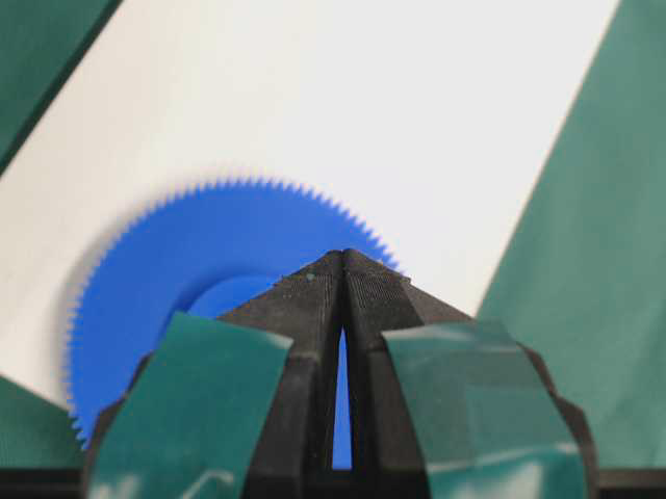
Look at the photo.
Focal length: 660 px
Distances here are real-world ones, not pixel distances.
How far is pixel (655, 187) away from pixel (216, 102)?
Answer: 221 mm
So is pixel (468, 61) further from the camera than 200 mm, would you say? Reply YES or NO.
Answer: YES
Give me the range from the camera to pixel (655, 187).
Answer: 333 mm
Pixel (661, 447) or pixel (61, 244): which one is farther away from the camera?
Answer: pixel (661, 447)
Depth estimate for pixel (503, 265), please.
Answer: 308 mm
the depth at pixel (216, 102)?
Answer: 295 mm
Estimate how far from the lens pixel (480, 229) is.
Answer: 305 mm
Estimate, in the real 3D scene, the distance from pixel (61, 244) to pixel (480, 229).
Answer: 183 mm
